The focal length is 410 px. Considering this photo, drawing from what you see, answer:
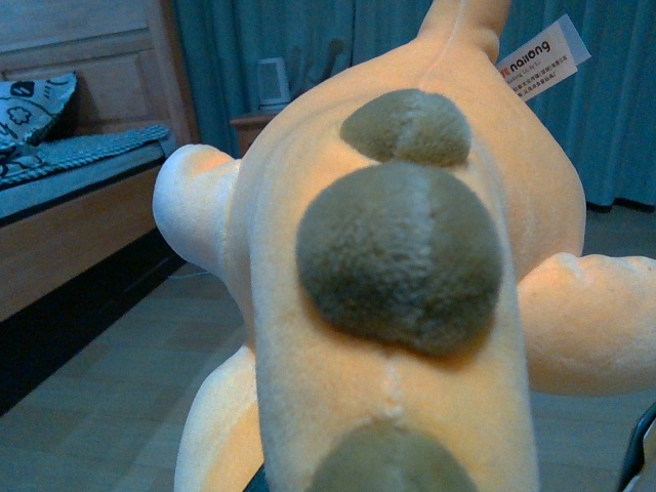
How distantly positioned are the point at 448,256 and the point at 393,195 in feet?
0.034

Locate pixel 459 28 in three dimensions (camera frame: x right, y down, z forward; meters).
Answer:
(0.048, -0.081, 0.148)

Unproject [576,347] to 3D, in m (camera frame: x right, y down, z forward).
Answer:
(0.063, 0.025, 0.103)

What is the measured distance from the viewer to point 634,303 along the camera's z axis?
10.4 cm

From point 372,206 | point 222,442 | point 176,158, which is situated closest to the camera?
point 372,206

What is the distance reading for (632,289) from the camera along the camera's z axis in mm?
106

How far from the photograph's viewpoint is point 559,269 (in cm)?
10.9

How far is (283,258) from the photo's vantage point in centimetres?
6.1

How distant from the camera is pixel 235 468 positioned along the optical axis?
0.316ft

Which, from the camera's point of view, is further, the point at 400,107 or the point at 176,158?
the point at 176,158

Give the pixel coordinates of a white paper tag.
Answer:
(542, 56)

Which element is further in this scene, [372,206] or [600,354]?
[600,354]

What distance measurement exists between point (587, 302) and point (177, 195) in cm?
12.3

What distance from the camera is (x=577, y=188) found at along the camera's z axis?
12.9 cm

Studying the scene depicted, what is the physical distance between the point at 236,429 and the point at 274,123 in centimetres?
8.2

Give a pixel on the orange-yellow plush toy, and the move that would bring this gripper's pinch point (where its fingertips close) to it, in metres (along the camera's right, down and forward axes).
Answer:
(390, 256), offset (0.000, -0.022, -0.051)

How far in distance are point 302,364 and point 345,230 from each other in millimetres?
19

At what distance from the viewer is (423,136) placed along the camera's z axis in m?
0.060

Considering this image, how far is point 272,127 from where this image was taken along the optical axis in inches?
4.51
